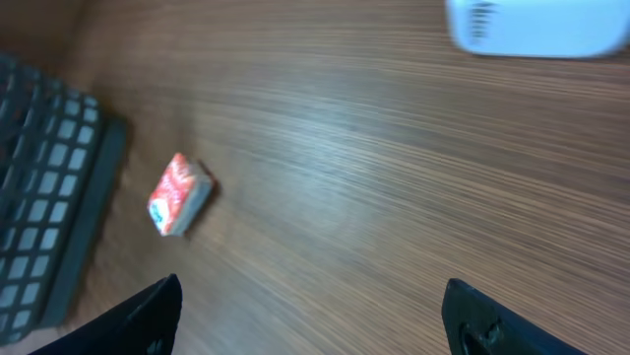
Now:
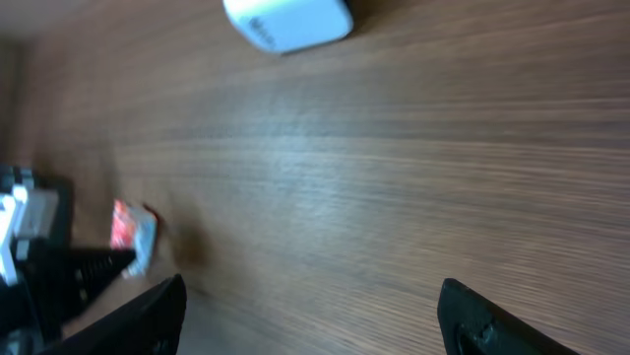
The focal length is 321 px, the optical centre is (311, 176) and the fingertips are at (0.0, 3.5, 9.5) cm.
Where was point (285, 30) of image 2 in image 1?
[509, 30]
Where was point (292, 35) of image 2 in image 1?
[511, 39]
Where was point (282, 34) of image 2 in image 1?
[499, 33]
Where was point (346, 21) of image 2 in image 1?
[616, 38]
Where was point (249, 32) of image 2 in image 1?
[460, 18]
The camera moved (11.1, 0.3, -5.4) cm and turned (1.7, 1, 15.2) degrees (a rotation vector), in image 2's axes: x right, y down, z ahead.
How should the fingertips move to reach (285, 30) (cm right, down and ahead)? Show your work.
In image 1: (509, 30)
Lens distortion: small
With the camera's turn undone = (509, 30) rotated by (-1.7, -1, -15.2) degrees = (456, -2)
Disparity in x = 456 - 285 = 171 px
Pixels from centre = 456 - 311 = 145 px
Depth = (focal length · move right - pixels from centre · move ahead) / disparity = (321 · 11.1 - 145 · (-5.4)) / 171 = (3563.1 - (-783)) / 171 = 4346.1 / 171 = 25.4 cm
Right of the camera ≈ -2.1 cm
Down from the camera ≈ -11.7 cm
Offset = (right, down, depth) - fingertips = (-2.1, -11.7, 25.4) - (0.0, 3.5, 9.5) = (-2.1, -15.2, 15.9) cm
If I closed now, would that point be between the fingertips? no
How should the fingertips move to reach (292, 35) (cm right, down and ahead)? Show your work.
In image 1: (511, 39)
Lens distortion: small
With the camera's turn undone = (511, 39) rotated by (-1.7, -1, -15.2) degrees = (460, 6)
Disparity in x = 460 - 292 = 168 px
Pixels from centre = 460 - 311 = 149 px
Depth = (focal length · move right - pixels from centre · move ahead) / disparity = (321 · 11.1 - 149 · (-5.4)) / 168 = (3563.1 - (-804.6)) / 168 = 4367.7 / 168 = 26.0 cm
Right of the camera = (x - centre x) · depth / focal length = (292 - 311) · 26.0 / 321 = -1.5 cm
Down from the camera = (y - centre y) · depth / focal length = (35 - 176) · 26.0 / 321 = -11.4 cm
Offset = (right, down, depth) - fingertips = (-1.5, -11.4, 26.0) - (0.0, 3.5, 9.5) = (-1.5, -14.9, 16.5) cm
If I closed now, would that point be between the fingertips? no
